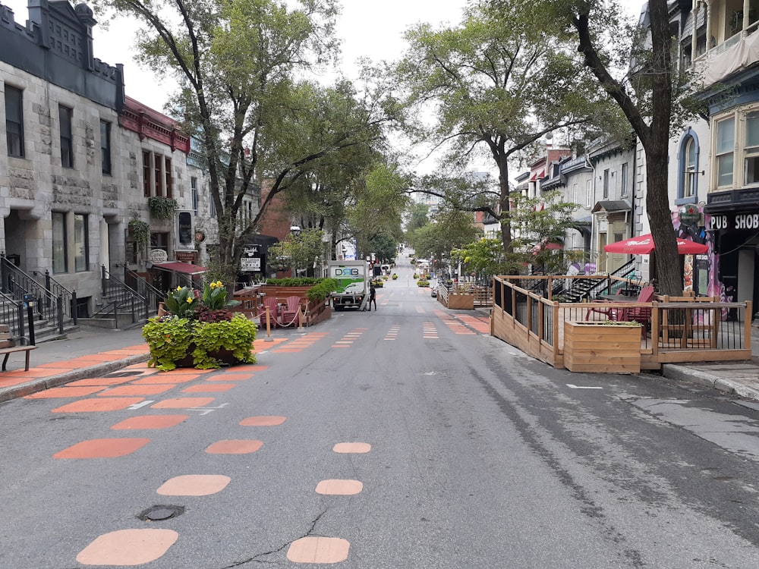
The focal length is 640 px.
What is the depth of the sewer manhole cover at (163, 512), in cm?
474.2
